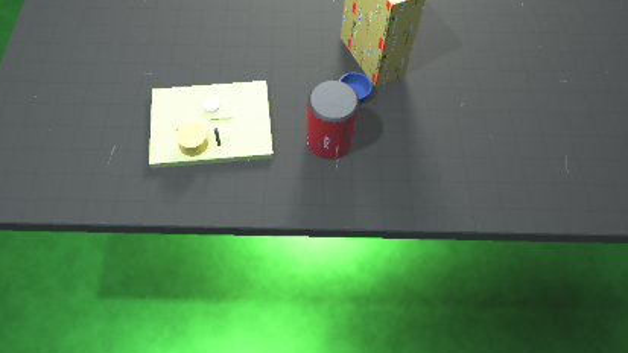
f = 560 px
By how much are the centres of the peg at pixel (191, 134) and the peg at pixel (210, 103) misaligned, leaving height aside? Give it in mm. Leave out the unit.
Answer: 75
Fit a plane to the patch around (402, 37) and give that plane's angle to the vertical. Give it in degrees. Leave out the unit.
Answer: 0
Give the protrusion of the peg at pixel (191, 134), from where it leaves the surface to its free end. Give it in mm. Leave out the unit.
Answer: 26
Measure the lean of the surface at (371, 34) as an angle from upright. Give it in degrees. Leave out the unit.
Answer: 0
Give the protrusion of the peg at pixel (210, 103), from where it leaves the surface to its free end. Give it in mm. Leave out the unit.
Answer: 8
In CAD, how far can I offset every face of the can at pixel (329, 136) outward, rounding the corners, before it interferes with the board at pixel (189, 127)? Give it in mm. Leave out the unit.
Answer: 54
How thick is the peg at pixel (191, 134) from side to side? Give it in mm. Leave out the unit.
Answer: 46
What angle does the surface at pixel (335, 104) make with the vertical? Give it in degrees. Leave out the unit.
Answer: 90
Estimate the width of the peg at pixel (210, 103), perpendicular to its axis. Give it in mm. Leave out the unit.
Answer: 28
